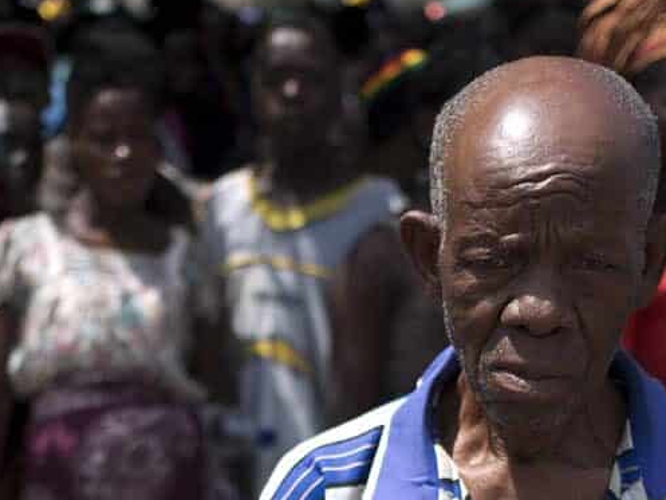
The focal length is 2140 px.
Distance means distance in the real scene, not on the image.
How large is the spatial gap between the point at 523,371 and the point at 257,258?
11.1 feet

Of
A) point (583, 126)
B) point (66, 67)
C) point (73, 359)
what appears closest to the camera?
point (583, 126)

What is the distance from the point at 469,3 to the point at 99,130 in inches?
376

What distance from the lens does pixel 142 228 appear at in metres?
5.20

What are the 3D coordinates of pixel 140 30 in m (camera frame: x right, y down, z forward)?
(-0.86, -0.98, 9.58)

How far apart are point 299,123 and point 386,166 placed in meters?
0.78

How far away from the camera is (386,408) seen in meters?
2.38

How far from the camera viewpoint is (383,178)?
602 cm

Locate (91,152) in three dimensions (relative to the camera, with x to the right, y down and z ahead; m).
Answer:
(-0.59, -0.24, 5.19)

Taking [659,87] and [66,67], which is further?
[66,67]

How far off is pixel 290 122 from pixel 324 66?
22 cm

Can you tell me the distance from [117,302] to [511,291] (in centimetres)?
294

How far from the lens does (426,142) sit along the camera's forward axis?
584 centimetres

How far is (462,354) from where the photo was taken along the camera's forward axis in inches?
87.7

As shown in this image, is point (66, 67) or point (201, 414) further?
point (66, 67)

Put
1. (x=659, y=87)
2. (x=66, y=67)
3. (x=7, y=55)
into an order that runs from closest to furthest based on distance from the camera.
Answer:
(x=659, y=87)
(x=7, y=55)
(x=66, y=67)

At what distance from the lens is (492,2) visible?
7807 mm

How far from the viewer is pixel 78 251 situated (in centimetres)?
508

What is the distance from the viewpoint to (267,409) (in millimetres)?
5474

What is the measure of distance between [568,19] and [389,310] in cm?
121

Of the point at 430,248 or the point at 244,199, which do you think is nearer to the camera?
the point at 430,248

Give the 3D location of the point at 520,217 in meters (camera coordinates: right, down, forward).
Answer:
(0.19, -0.03, 2.12)

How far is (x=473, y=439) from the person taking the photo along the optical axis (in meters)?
2.34
